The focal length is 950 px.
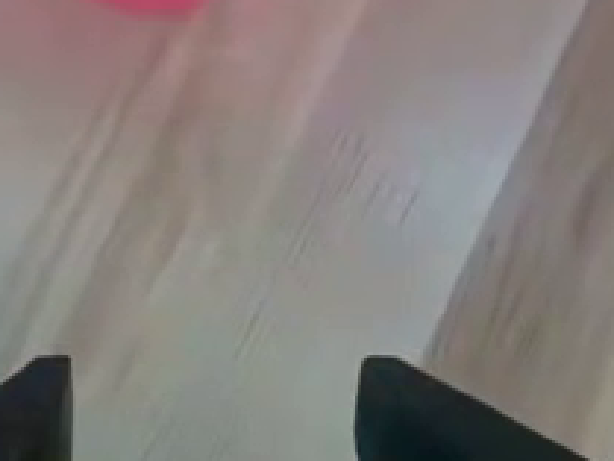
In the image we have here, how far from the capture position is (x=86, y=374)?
20.0 centimetres

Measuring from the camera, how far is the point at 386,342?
20.9 centimetres

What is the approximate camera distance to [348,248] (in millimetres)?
212

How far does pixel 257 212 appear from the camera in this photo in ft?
0.696

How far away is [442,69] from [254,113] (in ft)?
0.144

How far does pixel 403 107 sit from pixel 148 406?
0.088 meters

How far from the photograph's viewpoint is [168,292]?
0.677 feet

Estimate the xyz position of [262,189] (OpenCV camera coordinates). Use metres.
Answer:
(-0.010, -0.009, 0.214)

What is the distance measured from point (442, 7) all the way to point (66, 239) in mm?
101

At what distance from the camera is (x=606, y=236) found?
219 mm

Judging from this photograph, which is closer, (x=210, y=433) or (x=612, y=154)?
(x=210, y=433)

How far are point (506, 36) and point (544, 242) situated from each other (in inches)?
1.90

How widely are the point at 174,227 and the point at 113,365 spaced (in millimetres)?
33

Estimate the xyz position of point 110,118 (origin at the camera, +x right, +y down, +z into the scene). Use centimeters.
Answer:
(-4.5, -2.6, 21.4)

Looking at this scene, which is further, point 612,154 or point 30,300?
point 612,154

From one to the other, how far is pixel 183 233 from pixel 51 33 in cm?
5.7

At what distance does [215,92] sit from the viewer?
218 mm

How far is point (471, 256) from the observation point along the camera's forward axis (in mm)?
215

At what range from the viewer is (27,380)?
95mm

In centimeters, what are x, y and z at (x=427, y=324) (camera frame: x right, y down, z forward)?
(2.5, 2.0, 21.1)
